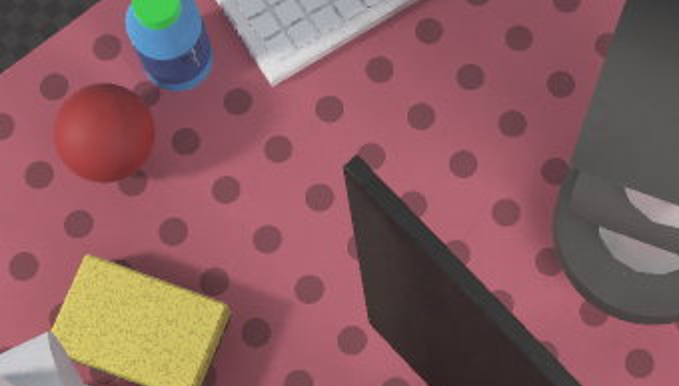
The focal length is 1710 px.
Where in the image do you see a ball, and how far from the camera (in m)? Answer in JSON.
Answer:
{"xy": [104, 133], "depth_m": 1.129}

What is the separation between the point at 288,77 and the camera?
3.935 feet

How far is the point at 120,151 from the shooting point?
1135 mm

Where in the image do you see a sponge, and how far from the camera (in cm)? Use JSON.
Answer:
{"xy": [140, 329], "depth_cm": 113.0}

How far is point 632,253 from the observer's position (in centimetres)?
108.5

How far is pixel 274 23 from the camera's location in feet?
3.92

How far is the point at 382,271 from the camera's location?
840mm

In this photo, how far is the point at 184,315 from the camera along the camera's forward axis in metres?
1.13

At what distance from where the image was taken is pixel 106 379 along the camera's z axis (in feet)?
3.77

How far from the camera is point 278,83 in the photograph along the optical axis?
119.9cm

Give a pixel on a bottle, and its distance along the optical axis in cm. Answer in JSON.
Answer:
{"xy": [168, 37], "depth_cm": 112.2}
